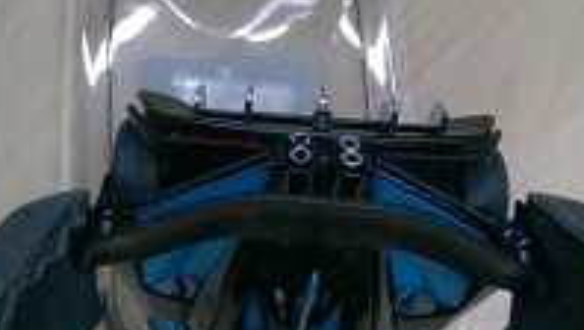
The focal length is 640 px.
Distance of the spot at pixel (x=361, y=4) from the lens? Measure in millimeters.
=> I'd estimate 269 mm.
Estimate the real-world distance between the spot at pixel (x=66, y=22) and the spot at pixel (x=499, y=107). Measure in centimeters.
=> Straight line: 17.6 cm.
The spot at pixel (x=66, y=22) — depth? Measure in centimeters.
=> It's about 25.0 cm away.
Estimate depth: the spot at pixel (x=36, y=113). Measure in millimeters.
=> Estimated at 238 mm.
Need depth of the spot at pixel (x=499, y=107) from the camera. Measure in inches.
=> 10.5 in.
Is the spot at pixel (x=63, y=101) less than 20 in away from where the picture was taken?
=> Yes.
